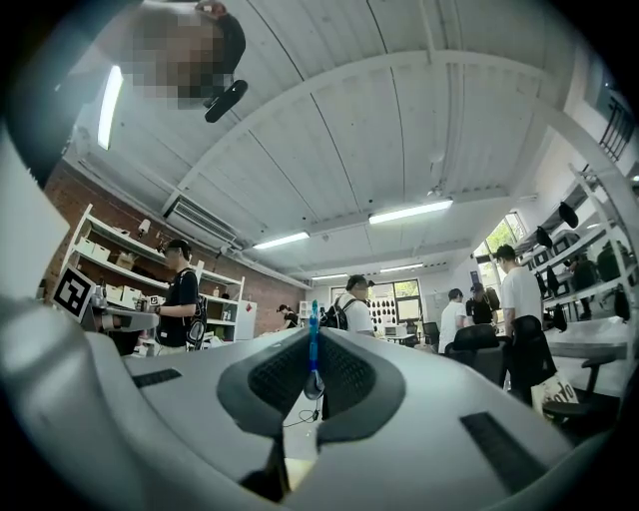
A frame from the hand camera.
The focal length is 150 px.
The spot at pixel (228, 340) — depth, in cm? Maybe 264.6 cm.
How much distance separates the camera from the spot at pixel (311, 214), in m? 2.671 m, roughly.
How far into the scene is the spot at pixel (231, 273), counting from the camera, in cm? Roughly 371.9 cm.
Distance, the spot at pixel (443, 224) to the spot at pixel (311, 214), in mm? roughly 2782 mm
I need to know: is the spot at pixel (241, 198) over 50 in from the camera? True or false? true
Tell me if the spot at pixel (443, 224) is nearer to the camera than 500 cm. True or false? true
